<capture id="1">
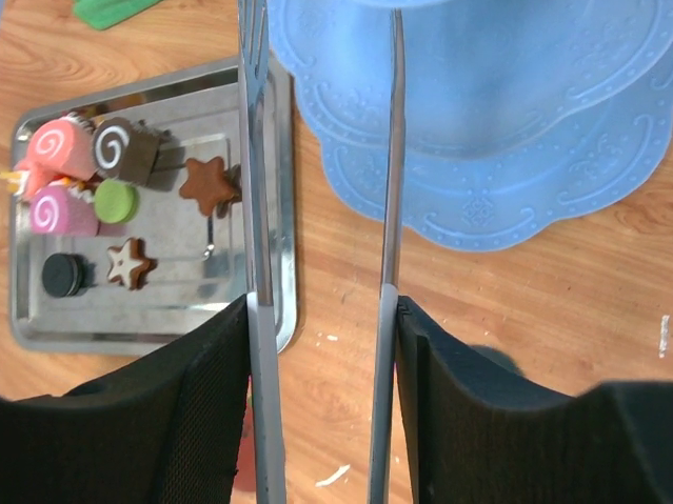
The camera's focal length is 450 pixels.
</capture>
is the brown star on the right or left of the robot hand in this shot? left
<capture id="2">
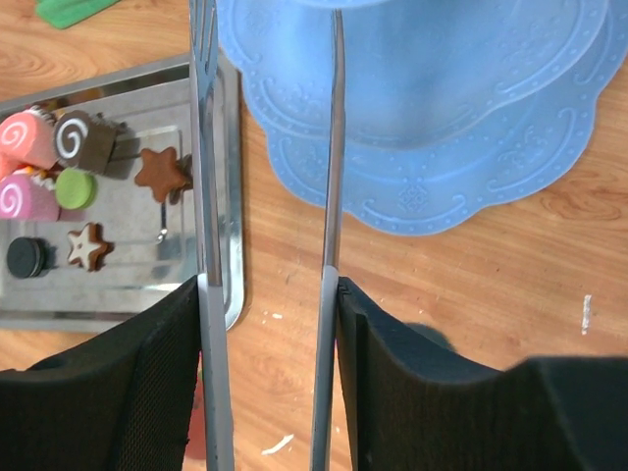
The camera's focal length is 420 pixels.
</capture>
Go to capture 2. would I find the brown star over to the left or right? left
